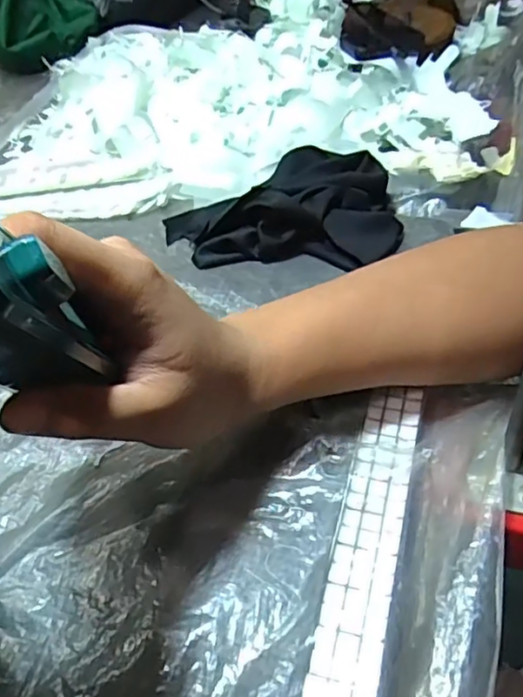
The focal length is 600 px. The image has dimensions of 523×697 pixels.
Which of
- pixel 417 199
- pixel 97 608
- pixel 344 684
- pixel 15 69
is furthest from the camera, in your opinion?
pixel 15 69

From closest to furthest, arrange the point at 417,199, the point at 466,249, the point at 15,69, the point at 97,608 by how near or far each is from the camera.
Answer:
1. the point at 97,608
2. the point at 466,249
3. the point at 417,199
4. the point at 15,69

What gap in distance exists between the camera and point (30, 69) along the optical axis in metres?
0.831

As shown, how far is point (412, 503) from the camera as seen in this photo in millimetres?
281

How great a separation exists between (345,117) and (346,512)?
0.407 m

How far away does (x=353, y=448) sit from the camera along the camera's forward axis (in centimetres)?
30.7

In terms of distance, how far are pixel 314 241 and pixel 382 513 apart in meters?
0.228

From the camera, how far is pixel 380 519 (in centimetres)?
28.9

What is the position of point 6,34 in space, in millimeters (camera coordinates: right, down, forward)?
(-338, -416, 807)

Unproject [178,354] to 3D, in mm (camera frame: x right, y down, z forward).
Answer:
(-33, 3, 239)

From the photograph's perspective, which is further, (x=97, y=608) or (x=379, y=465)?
(x=379, y=465)

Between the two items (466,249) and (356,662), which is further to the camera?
(466,249)

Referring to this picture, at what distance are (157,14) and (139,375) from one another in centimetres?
85.9

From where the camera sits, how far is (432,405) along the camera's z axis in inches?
13.75

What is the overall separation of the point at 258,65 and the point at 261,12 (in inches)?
3.73

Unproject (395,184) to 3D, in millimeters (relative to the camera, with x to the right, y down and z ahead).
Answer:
(118, -144, 538)

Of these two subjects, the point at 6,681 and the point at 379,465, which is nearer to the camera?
the point at 6,681

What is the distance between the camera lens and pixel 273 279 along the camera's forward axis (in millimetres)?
444

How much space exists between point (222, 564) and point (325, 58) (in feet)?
1.699

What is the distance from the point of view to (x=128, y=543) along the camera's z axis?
0.289 meters

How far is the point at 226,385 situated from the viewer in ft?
0.885

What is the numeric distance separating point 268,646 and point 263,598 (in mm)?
21

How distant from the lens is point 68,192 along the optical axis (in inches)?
21.61
